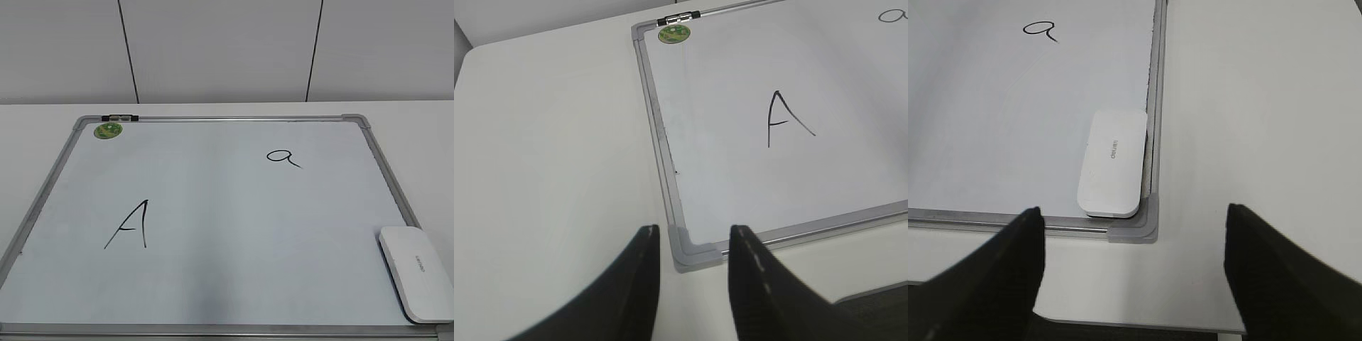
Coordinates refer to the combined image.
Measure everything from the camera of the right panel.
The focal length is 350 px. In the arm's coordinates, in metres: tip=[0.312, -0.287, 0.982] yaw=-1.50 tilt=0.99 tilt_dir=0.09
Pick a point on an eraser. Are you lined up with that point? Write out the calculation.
Eraser: pixel (1111, 162)
Going straight down, the gripper lands at: (1137, 321)
Error right in the picture ≈ -0.024 m
Error up in the picture ≈ 0.148 m
Picture right, in the arm's axes = (cos(yaw), sin(yaw)) = (cos(-1.50), sin(-1.50)) = (0.071, -0.997)
Picture up, in the arm's axes = (-sin(yaw), cos(yaw)) = (0.997, 0.071)
Move = error right * picture right + error up * picture up = -0.024 * (0.071, -0.997) + 0.148 * (0.997, 0.071) = (0.146, 0.034) m
Goal = tip + move = (0.312, -0.287) + (0.146, 0.034) = (0.458, -0.253) m
Length of the move = sqrt(0.146^2 + 0.034^2) = 0.150 m
Lined up (within 0.02 m)? 0.150 >= 0.02, so no
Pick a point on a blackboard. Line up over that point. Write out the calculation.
Blackboard: pixel (1153, 106)
Going straight down, the gripper lands at: (1137, 321)
Error right in the picture ≈ 0.025 m
Error up in the picture ≈ 0.241 m
Picture right, in the arm's axes = (cos(yaw), sin(yaw)) = (cos(-1.50), sin(-1.50)) = (0.071, -0.997)
Picture up, in the arm's axes = (-sin(yaw), cos(yaw)) = (0.997, 0.071)
Move = error right * picture right + error up * picture up = 0.025 * (0.071, -0.997) + 0.241 * (0.997, 0.071) = (0.242, -0.008) m
Goal = tip + move = (0.312, -0.287) + (0.242, -0.008) = (0.554, -0.295) m
Length of the move = sqrt(0.242^2 + (-0.008)^2) = 0.242 m
Already lined up (within 0.02 m)? 0.242 >= 0.02, so no
